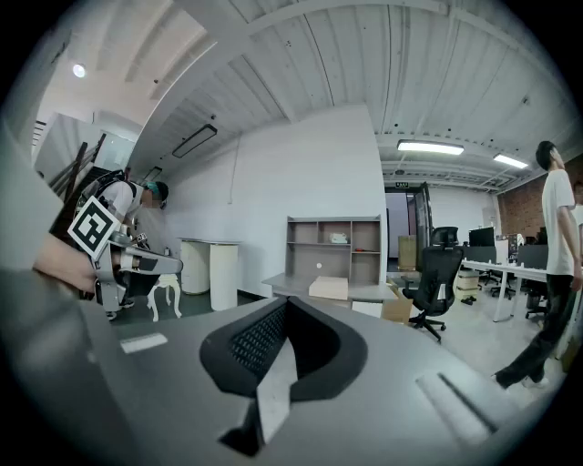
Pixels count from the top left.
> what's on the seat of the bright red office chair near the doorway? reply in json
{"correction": "the office chair near the doorway is black, not bright red"}
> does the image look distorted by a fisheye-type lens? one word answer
yes
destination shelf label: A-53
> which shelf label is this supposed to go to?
it should go to shelf A-53.
> Find the distance between the shelves seen at x=332, y=239 and the camera. [m] Return JSON.
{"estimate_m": 1.20}
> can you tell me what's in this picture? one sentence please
it's a wide fisheye view of an office-like room with a grey surface and a black gripper up front, a desk with shelves against a white wall, and a person in a white top walking on the right.
